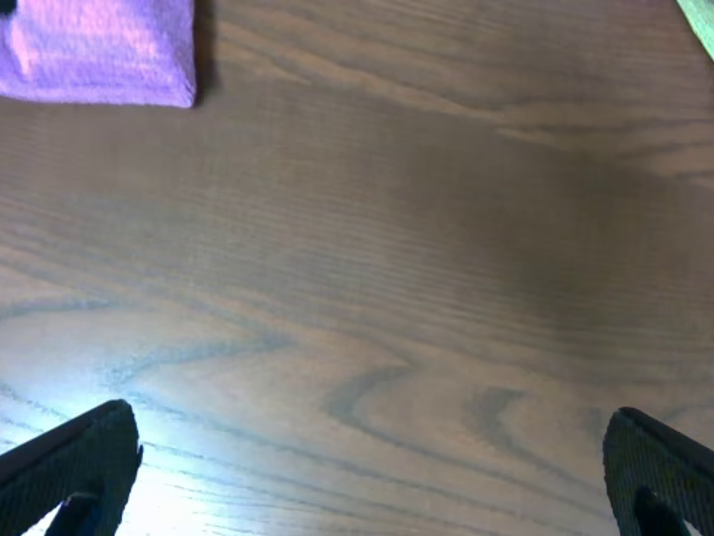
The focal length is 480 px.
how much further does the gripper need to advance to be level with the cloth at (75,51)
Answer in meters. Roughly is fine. ~0.26 meters
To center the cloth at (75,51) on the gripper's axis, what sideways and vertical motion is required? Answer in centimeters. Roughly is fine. Left by 19 centimeters, up by 7 centimeters
